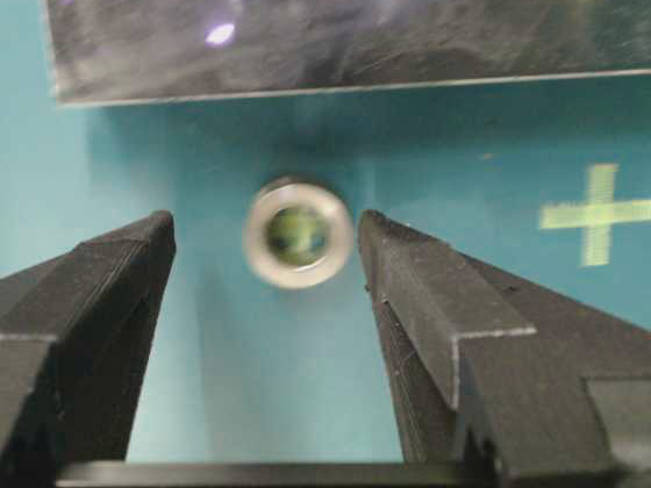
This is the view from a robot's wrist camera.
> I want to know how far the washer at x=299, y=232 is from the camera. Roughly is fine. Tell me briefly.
Looking through the camera, the washer at x=299, y=232 is about 0.18 metres away.
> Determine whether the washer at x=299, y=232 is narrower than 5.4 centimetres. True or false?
true
